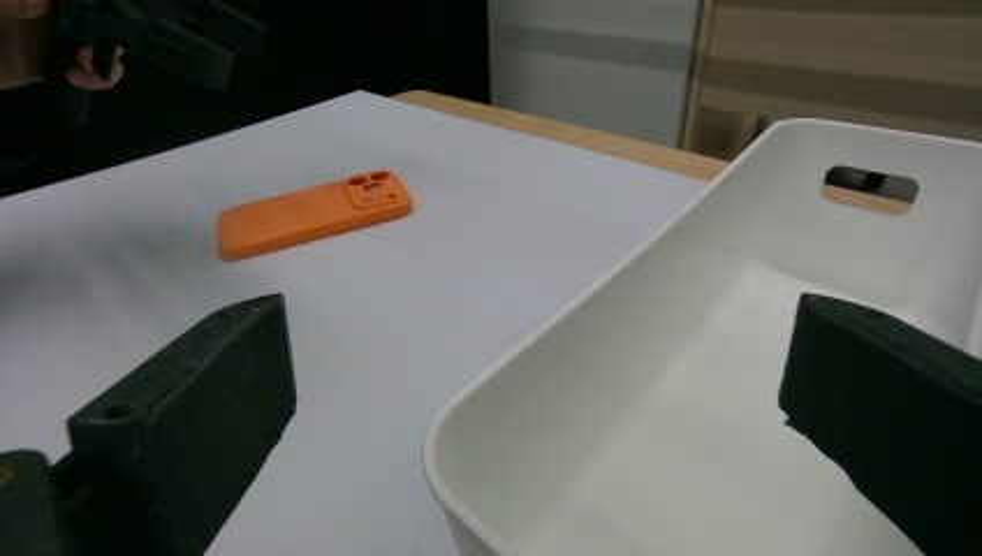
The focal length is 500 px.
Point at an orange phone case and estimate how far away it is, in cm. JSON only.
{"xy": [283, 221], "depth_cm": 38.2}
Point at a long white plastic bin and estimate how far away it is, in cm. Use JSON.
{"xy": [614, 448], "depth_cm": 21.7}
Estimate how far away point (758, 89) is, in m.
1.285
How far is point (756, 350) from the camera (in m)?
0.258
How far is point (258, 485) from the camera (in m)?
0.218
